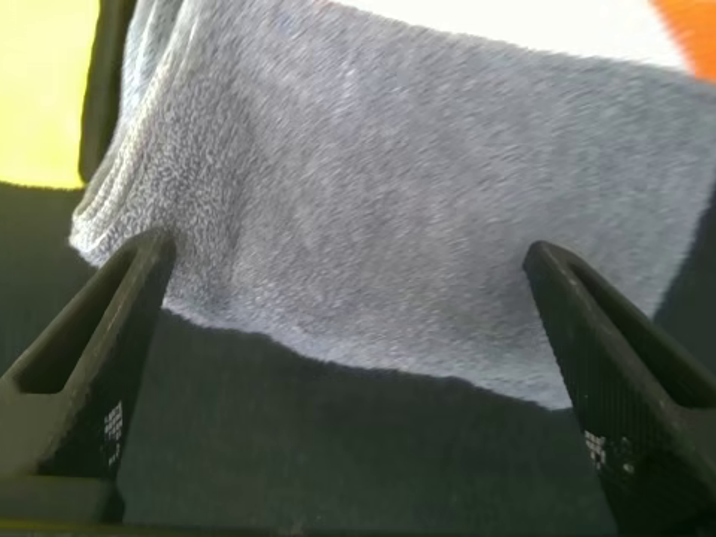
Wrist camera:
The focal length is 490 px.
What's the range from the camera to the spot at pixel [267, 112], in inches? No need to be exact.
~6in

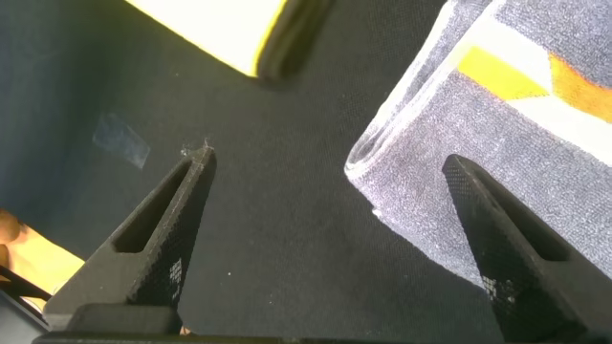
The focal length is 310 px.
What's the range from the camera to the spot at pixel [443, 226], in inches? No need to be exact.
~7in

